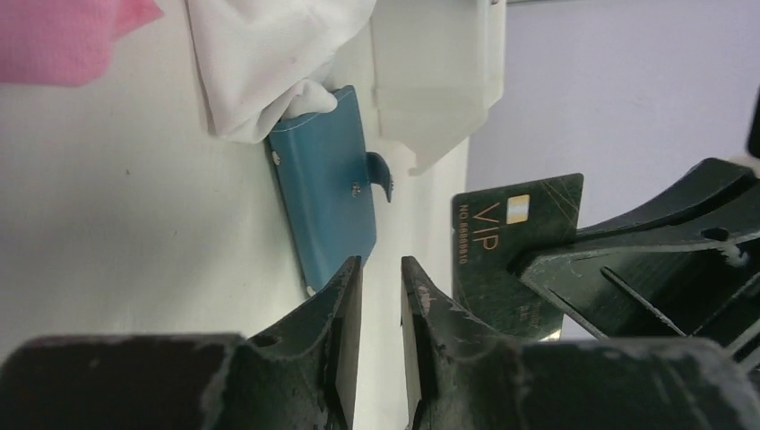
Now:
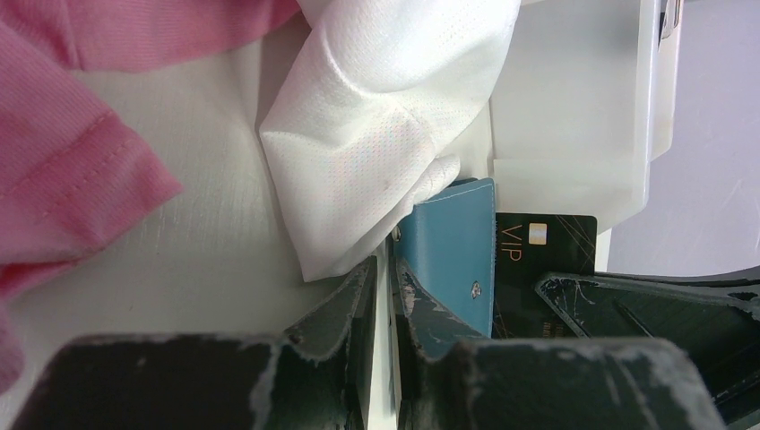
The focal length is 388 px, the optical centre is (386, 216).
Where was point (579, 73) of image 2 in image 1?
[439, 17]
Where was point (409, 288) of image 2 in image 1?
on the gripper
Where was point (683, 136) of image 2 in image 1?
[512, 113]
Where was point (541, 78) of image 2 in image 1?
[412, 21]
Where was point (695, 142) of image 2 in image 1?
[521, 118]
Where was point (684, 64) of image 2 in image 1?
[512, 55]
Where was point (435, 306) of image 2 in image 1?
on the gripper
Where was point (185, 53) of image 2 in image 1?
out of view
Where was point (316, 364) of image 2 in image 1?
on the gripper
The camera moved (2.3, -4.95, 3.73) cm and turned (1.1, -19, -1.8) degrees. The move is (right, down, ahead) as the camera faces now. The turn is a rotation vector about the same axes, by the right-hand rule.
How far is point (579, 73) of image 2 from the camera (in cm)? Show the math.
In image 1: (439, 17)
Lens distortion: small
Corrected for the turn = (439, 17) rotated by (-1.1, 19, 1.8) degrees = (588, 9)
Disparity in y = 9 − 73 = -64 px
Pixels from centre = 9 − 216 = -207 px
Depth = (focal length × move down − pixels from centre × move ahead) ÷ disparity = (388 × (-4.95) − (-207) × 3.73) ÷ (-64) = (-1920.6 − (-772.11)) ÷ (-64) = -1148.49 ÷ (-64) = 17.9 cm
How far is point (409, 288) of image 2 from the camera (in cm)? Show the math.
In image 1: it moves with the camera, so can't triangulate
Depth by eye ≈ 10.6 cm
